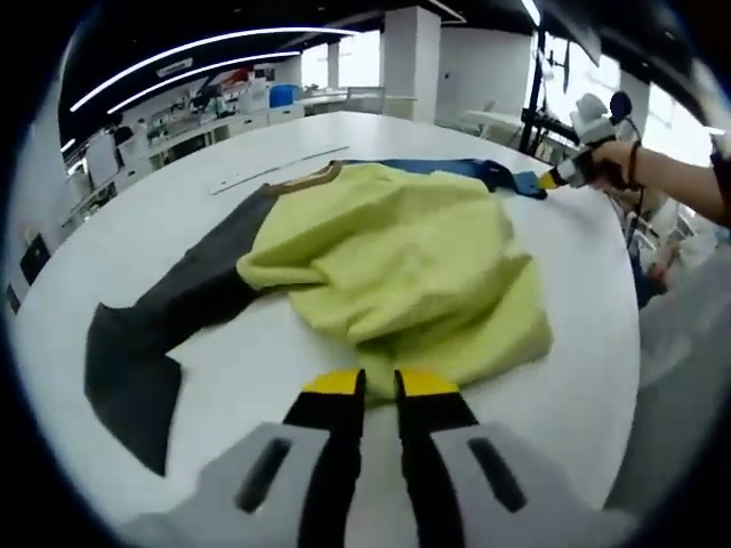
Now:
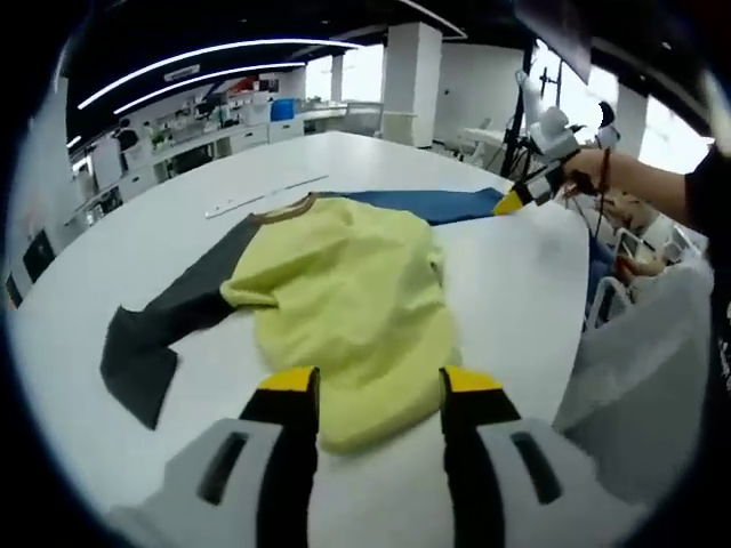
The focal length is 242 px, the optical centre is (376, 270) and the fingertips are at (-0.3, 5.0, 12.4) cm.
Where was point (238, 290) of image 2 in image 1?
[261, 267]
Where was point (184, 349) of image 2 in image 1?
[190, 356]
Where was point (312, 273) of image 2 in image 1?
[360, 235]
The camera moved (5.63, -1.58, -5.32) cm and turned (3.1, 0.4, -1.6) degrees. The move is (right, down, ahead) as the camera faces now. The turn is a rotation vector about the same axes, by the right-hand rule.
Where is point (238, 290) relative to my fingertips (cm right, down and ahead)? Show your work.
In image 1: (261, 267)
Lens distortion: too large to triangulate
Estimated depth ≈ 22.4 cm
Right of the camera ≈ -14.5 cm
Down from the camera ≈ 2.1 cm
Offset = (right, down, depth) - fingertips = (-14.5, 2.1, 22.4) - (-0.3, 5.0, 12.4) = (-14.2, -2.9, 10.0) cm
Would closing now pinch that exact spot? no
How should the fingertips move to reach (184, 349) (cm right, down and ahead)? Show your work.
In image 1: (190, 356)
Lens distortion: too large to triangulate
Estimated depth ≈ 17.7 cm
Right of the camera ≈ -19.4 cm
Down from the camera ≈ 8.0 cm
Offset = (right, down, depth) - fingertips = (-19.4, 8.0, 17.7) - (-0.3, 5.0, 12.4) = (-19.1, 3.0, 5.3) cm
Would closing now pinch that exact spot? no
